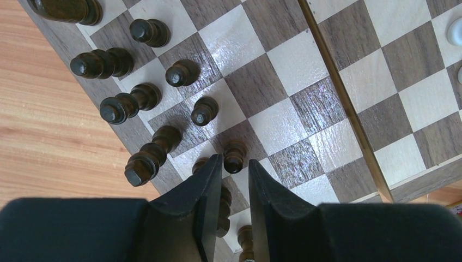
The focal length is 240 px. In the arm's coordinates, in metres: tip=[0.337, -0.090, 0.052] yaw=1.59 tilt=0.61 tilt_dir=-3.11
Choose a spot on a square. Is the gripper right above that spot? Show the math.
Square: at (292, 63)
Where the gripper would land: (234, 162)
Offset right in the image ≈ 0.034 m
Offset up in the image ≈ 0.061 m
Image right, in the arm's axes = (cos(yaw), sin(yaw)) = (cos(1.59), sin(1.59)) = (-0.019, 1.000)
Image up, in the arm's axes = (-sin(yaw), cos(yaw)) = (-1.000, -0.019)
Move = offset right × image right + offset up × image up = 0.034 × (-0.019, 1.000) + 0.061 × (-1.000, -0.019) = (-0.062, 0.033) m
Target = tip + move = (0.337, -0.090) + (-0.062, 0.033) = (0.275, -0.057) m
Distance to move = √((-0.062)² + 0.033²) = 0.070 m
Lined up (within 0.02 m)? 0.070 ≥ 0.02, so no
